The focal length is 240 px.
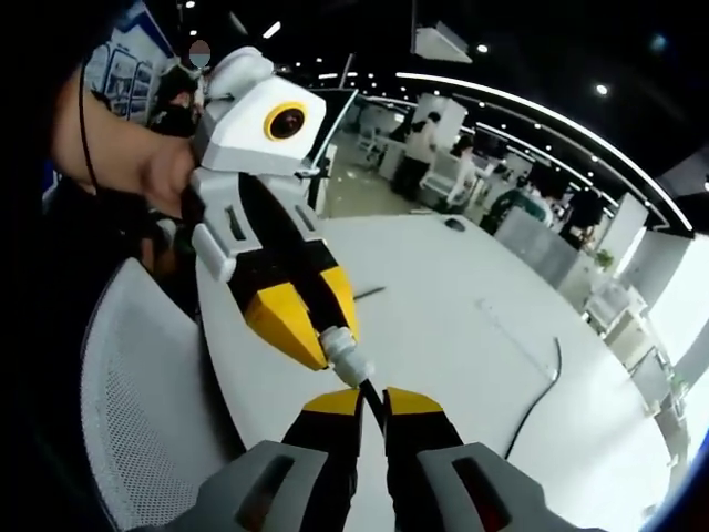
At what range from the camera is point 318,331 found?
13.8 centimetres

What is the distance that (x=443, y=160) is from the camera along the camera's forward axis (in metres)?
2.568

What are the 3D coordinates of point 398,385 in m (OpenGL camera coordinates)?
(0.052, -0.169, -0.332)

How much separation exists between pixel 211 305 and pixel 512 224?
1.251 metres

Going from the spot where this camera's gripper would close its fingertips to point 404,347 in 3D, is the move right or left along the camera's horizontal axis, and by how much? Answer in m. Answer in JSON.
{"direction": "right", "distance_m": 0.067}

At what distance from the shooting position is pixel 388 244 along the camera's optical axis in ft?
2.188

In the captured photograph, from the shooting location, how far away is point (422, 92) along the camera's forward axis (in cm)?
440.2

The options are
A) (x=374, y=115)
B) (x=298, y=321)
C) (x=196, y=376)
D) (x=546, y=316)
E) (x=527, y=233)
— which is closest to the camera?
(x=298, y=321)

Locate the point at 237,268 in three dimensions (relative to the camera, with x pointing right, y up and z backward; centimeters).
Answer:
(-6.3, 0.3, -10.5)

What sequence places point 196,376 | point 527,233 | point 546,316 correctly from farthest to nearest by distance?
1. point 527,233
2. point 546,316
3. point 196,376

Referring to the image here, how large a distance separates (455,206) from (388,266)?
265.5cm

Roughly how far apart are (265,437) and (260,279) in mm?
238

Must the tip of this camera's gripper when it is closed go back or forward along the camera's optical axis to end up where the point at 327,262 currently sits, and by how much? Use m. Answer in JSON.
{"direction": "forward", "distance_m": 0.022}

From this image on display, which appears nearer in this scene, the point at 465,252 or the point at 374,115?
the point at 465,252

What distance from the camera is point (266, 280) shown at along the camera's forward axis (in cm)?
11.0

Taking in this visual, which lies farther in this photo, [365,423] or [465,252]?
[465,252]

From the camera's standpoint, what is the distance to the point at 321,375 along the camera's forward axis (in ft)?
1.033

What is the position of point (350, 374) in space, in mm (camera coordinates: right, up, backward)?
(-7, -52, -116)

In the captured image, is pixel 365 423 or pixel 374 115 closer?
pixel 365 423

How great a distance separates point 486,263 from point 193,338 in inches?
34.77

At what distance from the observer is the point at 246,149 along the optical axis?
0.114 metres

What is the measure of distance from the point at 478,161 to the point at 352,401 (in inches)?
154.22

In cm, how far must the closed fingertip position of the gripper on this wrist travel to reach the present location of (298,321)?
5.5

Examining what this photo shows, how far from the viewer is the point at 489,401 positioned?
334 millimetres

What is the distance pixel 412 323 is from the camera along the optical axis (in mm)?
449

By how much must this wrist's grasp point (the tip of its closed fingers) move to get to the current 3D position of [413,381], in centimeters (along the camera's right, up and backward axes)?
(7.4, -10.8, -21.8)

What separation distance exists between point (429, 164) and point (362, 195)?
1030mm
